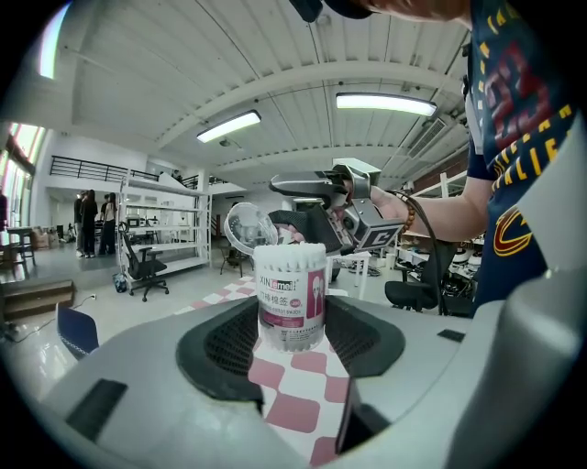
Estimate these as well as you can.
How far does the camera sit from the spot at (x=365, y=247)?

18.9 cm

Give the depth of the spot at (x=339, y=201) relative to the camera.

19.9 cm

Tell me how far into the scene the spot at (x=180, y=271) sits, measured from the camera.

261.5 cm

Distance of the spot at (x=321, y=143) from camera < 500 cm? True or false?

true

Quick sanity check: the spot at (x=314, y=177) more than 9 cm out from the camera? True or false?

true

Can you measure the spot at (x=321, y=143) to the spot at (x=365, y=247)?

327.4 cm

